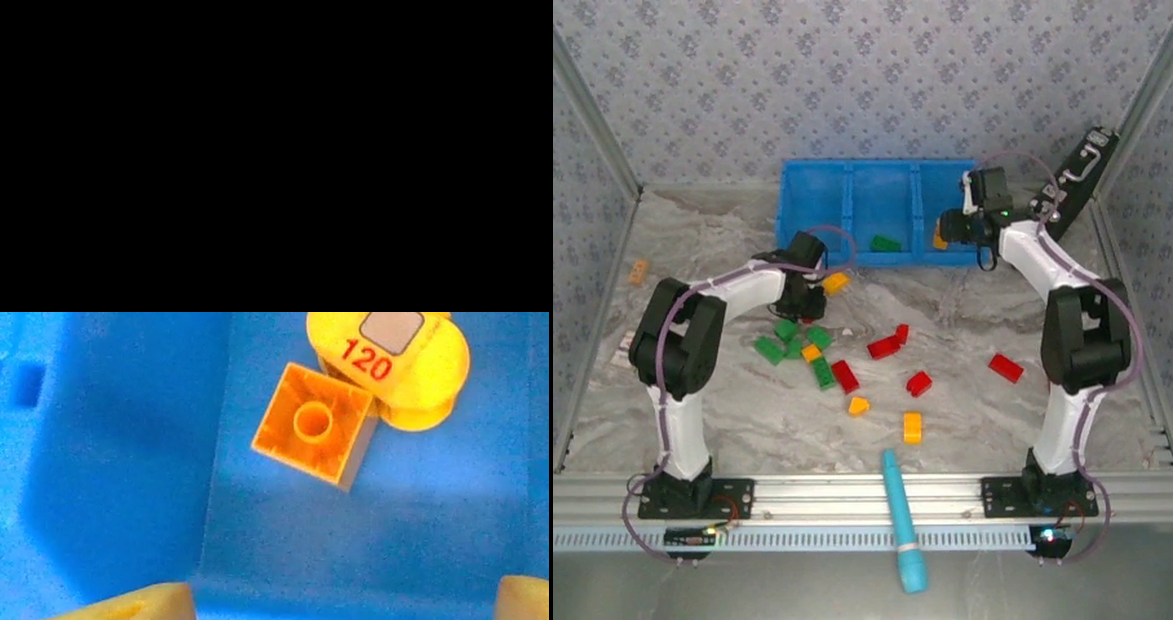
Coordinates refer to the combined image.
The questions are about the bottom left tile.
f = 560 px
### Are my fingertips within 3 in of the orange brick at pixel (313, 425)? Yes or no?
no

